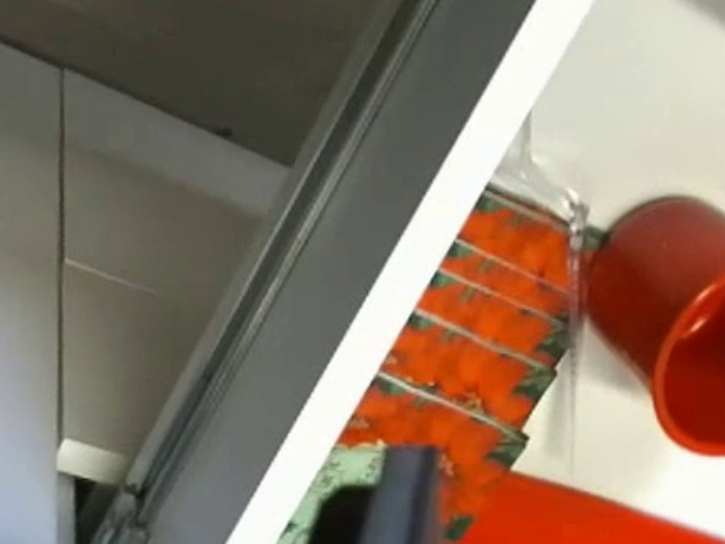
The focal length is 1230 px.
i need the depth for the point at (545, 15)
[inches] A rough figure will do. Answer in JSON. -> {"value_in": 15}
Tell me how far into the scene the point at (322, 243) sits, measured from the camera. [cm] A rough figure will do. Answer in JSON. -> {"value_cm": 50}
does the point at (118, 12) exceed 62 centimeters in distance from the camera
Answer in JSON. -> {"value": true}
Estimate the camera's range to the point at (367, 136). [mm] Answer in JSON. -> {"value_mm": 496}
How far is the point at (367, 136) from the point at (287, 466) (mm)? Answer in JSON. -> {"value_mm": 137}
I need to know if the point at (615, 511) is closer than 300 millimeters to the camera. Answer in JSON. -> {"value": false}
